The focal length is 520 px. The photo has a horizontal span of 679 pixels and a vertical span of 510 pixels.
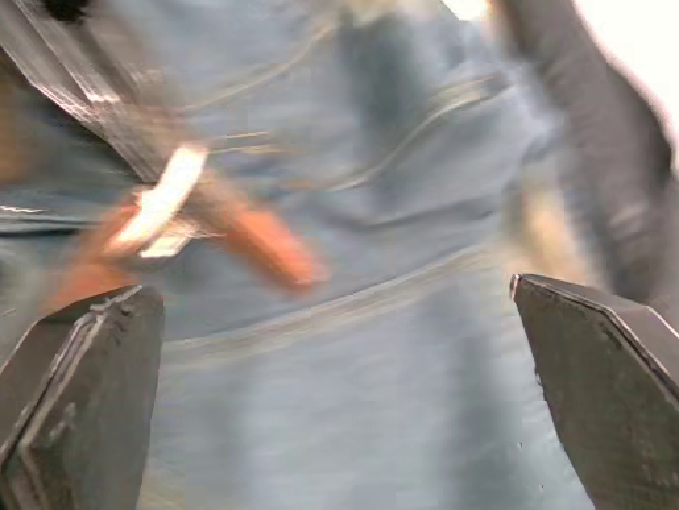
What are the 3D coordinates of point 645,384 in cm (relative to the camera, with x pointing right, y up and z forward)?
(3.9, -1.6, 6.8)

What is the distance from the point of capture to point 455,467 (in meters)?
0.21

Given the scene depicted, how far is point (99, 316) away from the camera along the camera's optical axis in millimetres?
73

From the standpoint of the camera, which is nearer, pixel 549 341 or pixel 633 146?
pixel 549 341

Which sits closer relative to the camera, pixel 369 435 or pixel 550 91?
pixel 369 435

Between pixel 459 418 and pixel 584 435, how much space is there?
14.6 cm

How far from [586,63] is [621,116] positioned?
3.8 centimetres

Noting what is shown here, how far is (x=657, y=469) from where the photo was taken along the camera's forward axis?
0.07 meters

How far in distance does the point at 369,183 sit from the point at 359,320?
63 millimetres

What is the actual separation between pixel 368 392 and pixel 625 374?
0.495ft

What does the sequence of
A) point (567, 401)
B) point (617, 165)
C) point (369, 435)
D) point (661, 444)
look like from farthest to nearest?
point (617, 165)
point (369, 435)
point (567, 401)
point (661, 444)

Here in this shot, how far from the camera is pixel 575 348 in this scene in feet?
0.28

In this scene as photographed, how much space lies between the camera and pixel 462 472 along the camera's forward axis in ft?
0.70

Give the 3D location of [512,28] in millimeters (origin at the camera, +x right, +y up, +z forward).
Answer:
(102, 135, 310)

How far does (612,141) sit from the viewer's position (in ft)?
0.98

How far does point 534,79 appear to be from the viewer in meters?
0.30

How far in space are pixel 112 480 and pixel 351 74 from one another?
0.23 meters

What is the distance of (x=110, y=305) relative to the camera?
0.250ft

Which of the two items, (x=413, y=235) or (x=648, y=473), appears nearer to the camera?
(x=648, y=473)

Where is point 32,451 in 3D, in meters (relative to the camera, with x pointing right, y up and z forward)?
(-0.034, -0.021, 0.055)

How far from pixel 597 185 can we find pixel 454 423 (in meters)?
0.16

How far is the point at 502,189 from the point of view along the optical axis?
26.2cm

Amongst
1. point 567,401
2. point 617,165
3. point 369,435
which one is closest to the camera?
point 567,401
